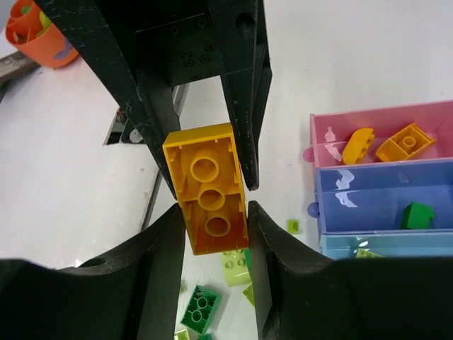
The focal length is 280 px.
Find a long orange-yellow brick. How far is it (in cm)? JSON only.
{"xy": [207, 185], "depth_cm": 13.5}
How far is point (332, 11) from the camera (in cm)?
50.6
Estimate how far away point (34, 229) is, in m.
0.472
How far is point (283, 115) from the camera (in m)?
0.443
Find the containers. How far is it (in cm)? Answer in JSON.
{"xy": [386, 167], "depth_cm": 30.4}
